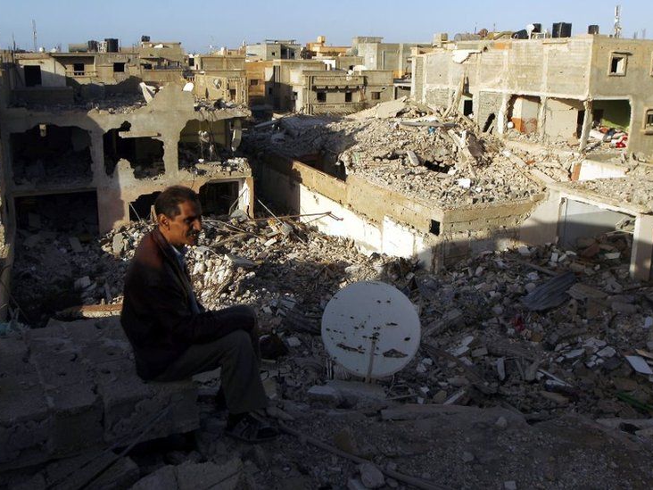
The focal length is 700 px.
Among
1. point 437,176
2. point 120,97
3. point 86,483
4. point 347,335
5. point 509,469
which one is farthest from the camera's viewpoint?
point 120,97

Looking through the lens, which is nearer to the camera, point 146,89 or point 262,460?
point 262,460

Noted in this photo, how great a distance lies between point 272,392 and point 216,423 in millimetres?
1273

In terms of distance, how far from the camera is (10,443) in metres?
3.94

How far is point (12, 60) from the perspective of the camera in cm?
2634

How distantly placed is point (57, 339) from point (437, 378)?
6.62 m

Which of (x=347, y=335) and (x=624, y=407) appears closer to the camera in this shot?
(x=347, y=335)

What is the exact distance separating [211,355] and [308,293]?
39.3 ft

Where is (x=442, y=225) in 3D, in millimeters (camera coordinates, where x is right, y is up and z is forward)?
(2763, 467, 16883)

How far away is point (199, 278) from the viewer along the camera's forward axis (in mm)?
17463

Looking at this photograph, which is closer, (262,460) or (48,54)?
(262,460)

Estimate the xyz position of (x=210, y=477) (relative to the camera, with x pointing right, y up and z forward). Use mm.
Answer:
(-621, -1246, 3752)

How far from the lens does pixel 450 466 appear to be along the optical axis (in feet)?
15.3

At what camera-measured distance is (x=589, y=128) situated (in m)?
23.4

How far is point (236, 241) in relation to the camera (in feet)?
67.0

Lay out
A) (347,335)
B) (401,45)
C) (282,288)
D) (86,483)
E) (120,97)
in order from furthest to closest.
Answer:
(401,45)
(120,97)
(282,288)
(347,335)
(86,483)

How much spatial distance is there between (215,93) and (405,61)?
22102 mm

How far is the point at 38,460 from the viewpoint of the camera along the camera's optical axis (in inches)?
160

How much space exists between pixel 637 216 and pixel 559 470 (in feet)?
32.2

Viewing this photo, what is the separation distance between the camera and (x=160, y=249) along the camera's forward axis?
4408 mm

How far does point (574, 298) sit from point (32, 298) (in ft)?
42.0

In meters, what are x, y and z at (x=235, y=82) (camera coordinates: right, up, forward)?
(-4.29, 7.61, 32.80)

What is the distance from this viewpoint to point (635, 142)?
80.1 feet
